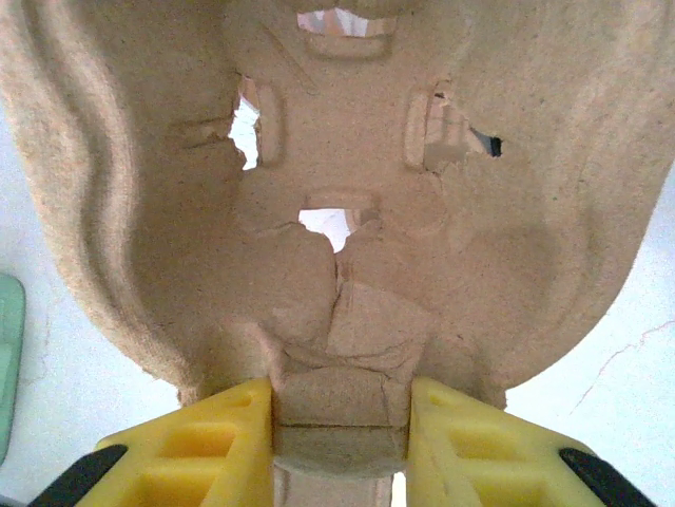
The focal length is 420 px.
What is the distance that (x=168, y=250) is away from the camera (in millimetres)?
84

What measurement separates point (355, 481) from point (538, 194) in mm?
77

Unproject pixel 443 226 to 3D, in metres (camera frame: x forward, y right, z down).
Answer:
(0.106, 0.028, -0.007)

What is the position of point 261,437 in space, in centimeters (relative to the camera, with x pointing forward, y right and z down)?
(6.7, -1.2, 3.0)

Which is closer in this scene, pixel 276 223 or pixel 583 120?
pixel 583 120

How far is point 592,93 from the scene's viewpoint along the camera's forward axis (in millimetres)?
65

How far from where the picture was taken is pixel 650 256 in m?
0.330

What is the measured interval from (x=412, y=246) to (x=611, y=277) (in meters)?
0.044

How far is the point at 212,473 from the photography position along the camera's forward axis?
0.190ft

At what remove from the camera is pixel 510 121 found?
8.1 centimetres

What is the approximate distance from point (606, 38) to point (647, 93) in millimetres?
10

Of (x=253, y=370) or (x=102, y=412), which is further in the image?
(x=102, y=412)

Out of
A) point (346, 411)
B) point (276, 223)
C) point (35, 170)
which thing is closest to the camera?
point (35, 170)

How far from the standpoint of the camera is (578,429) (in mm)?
334

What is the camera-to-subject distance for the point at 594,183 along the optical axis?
69 mm

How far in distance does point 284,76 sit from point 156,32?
1.25 inches

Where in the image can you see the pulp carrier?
[348,211]

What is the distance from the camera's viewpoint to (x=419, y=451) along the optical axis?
0.228 ft
